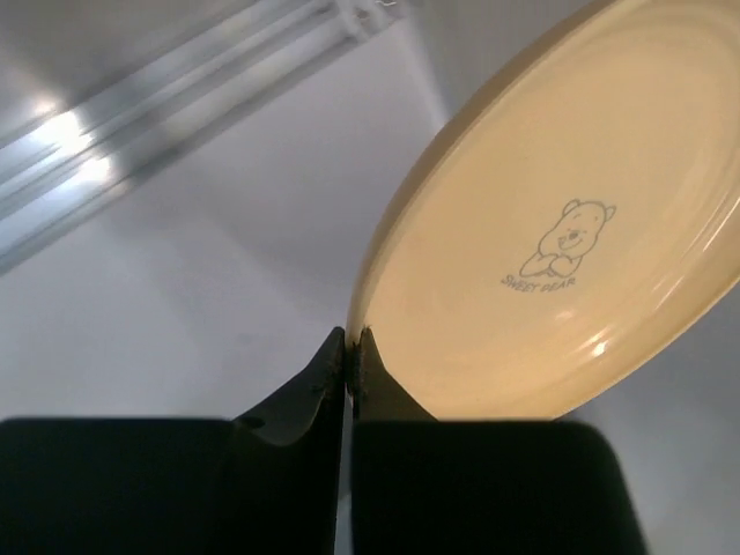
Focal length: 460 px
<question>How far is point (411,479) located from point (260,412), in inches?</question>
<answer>approx. 2.2 inches</answer>
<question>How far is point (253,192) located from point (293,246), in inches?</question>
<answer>approx. 2.3 inches</answer>
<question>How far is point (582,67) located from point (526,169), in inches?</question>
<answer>approx. 1.1 inches</answer>
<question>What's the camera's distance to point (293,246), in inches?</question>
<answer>approx. 15.9 inches</answer>
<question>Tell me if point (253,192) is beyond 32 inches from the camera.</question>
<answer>no</answer>
